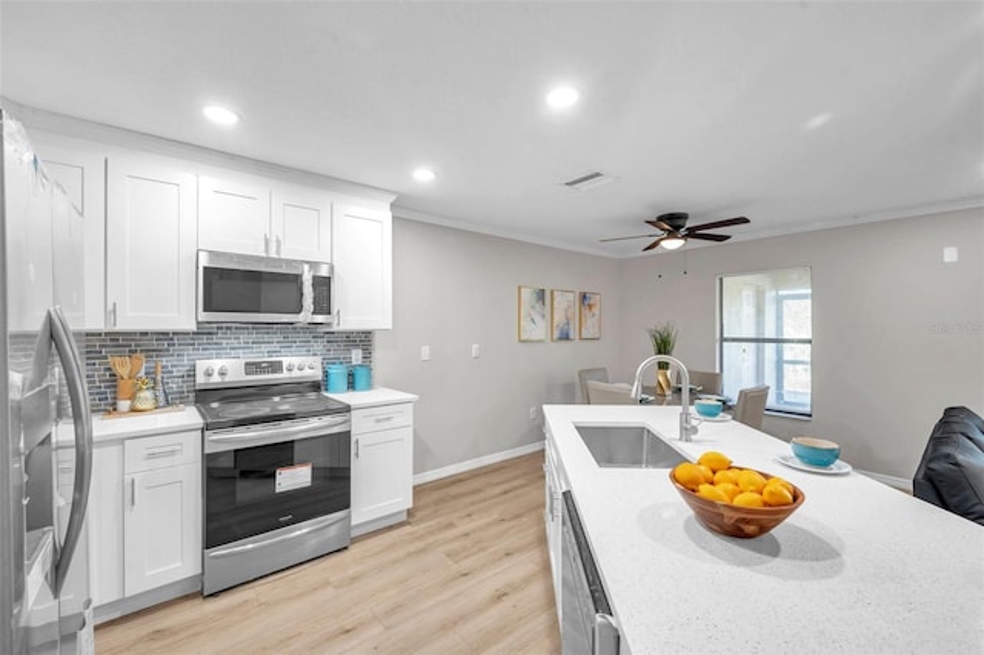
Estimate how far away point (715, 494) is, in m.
0.977
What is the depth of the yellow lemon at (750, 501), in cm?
92.9
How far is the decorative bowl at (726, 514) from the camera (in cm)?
94.6
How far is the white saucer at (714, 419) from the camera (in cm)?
206.4
